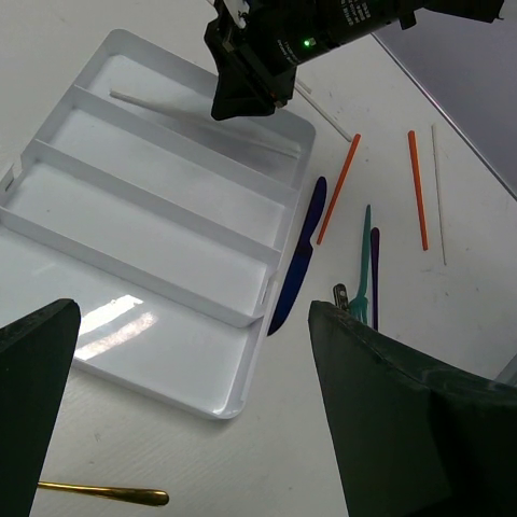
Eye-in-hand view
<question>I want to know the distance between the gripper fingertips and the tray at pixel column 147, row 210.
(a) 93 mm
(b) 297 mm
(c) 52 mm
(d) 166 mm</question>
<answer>(b) 297 mm</answer>
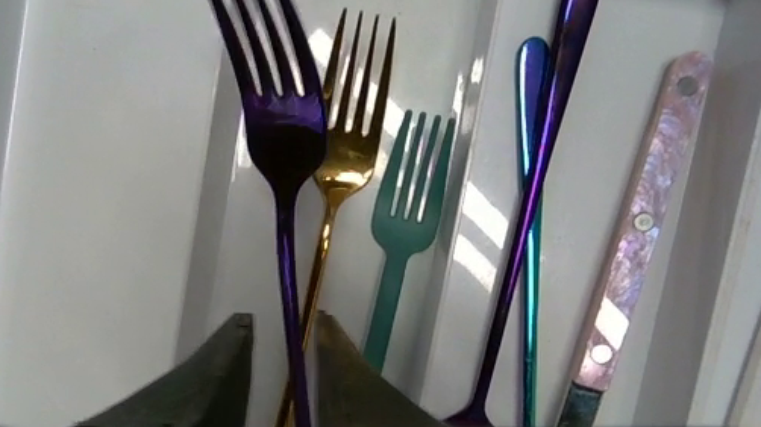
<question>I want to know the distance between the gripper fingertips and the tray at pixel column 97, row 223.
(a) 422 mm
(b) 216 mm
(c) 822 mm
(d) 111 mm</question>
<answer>(d) 111 mm</answer>
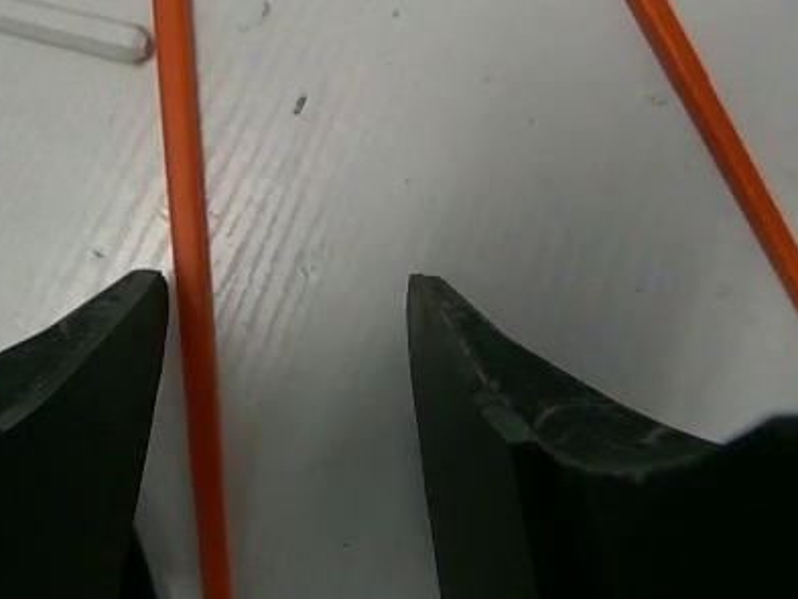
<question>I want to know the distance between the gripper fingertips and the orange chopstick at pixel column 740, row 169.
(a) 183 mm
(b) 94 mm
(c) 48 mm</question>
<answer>(b) 94 mm</answer>
